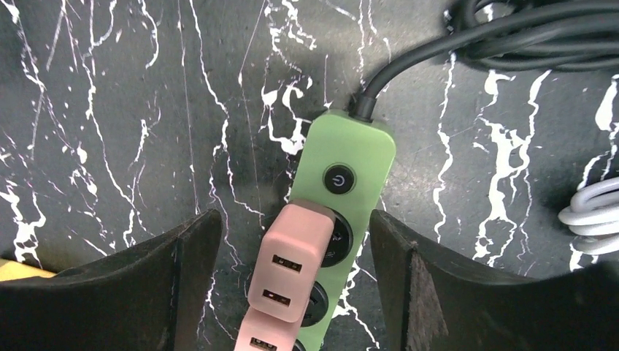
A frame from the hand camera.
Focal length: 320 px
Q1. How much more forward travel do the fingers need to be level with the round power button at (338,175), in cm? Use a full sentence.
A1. The approach-axis offset between the TCP and the round power button at (338,175) is 2.3 cm.

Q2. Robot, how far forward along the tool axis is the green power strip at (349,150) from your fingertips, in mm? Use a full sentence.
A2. The approach depth from the fingertips to the green power strip at (349,150) is about 31 mm.

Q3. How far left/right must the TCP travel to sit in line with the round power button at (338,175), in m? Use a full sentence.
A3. For the fingers to line up with the round power button at (338,175), the hand should shift 0.023 m right.

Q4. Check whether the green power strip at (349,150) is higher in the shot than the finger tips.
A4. Yes.

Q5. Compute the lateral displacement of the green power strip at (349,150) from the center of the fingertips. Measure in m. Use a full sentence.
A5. The left/right displacement of the green power strip at (349,150) relative to the tool tip is 0.028 m right.

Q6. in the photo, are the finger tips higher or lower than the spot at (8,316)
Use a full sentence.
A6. The finger tips are higher in the photo.

